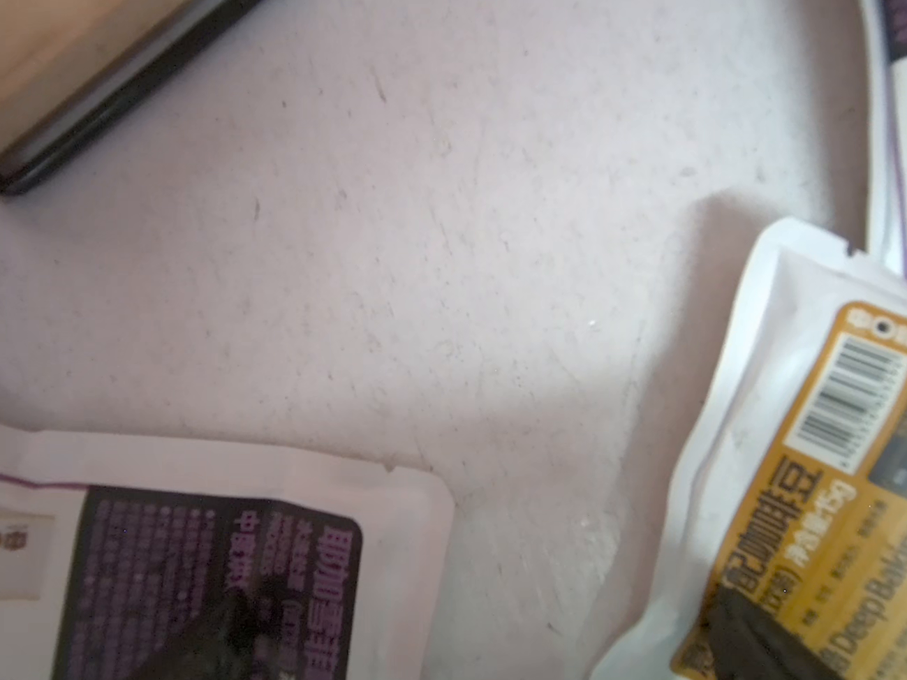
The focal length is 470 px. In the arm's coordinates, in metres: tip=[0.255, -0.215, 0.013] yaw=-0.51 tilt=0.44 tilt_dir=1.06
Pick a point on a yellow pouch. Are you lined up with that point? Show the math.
Yellow pouch: at (878, 521)
Spot straight below the gripper: (476, 599)
Error right in the picture ≈ 0.074 m
Error up in the picture ≈ 0.021 m
Picture right, in the arm's axes = (cos(yaw), sin(yaw)) = (cos(-0.51), sin(-0.51)) = (0.873, -0.488)
Picture up, in the arm's axes = (-sin(yaw), cos(yaw)) = (0.488, 0.873)
Move = error right · picture right + error up · picture up = 0.074 · (0.873, -0.488) + 0.021 · (0.488, 0.873) = (0.075, -0.018) m
Target = tip + move = (0.255, -0.215) + (0.075, -0.018) = (0.330, -0.233) m
Distance to move = √(0.075² + (-0.018)²) = 0.077 m
Lined up (within 0.02 m)? 0.077 ≥ 0.02, so no
